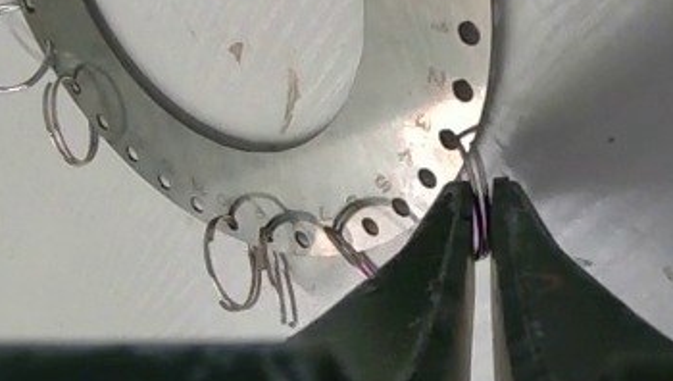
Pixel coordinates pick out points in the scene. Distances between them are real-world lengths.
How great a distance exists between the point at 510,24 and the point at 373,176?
0.166ft

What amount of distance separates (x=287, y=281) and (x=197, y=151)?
0.039 m

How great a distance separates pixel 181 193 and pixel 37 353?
0.188 m

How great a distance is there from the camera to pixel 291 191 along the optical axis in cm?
19.6

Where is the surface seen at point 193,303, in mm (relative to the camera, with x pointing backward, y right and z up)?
(-249, -39, -31)

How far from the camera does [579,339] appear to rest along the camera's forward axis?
0.078m

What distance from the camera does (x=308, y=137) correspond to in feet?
0.603

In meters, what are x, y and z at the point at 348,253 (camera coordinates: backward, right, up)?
(-0.192, 0.004, -0.014)

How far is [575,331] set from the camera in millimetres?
80

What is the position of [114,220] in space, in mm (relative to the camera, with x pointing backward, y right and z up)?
(-254, -61, -8)

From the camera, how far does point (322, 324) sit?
90 mm

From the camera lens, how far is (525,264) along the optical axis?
0.332 feet

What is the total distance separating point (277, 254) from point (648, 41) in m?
0.115

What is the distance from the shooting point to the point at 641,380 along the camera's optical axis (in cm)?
3.2

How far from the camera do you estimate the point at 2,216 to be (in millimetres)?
296

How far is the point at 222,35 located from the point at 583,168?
0.281 feet

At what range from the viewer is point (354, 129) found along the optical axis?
173mm
